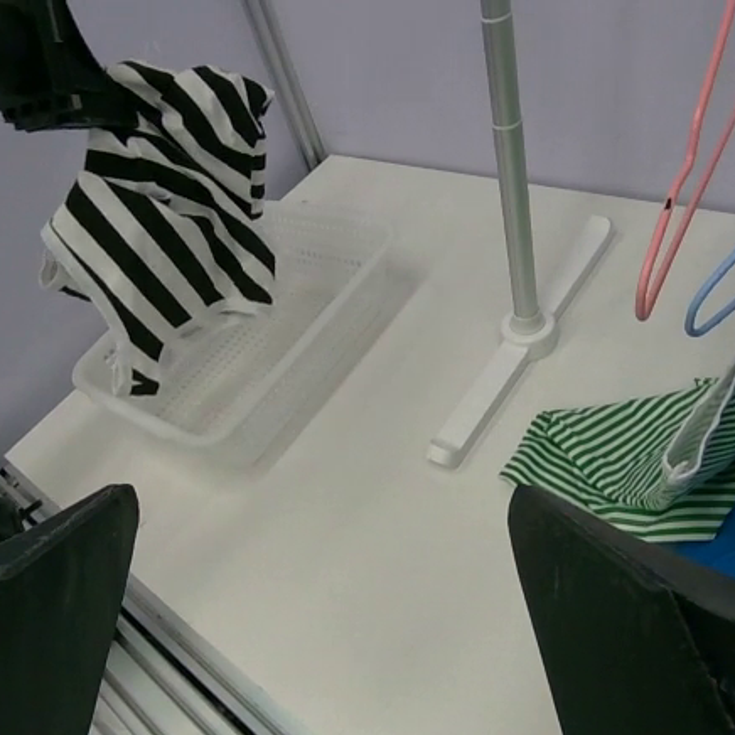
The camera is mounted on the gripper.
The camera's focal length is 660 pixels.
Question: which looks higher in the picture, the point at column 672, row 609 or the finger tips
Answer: the finger tips

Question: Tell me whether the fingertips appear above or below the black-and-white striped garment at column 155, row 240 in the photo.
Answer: below

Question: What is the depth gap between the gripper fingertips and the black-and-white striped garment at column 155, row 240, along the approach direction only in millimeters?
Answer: 363

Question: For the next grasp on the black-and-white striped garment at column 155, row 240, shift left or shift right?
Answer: left

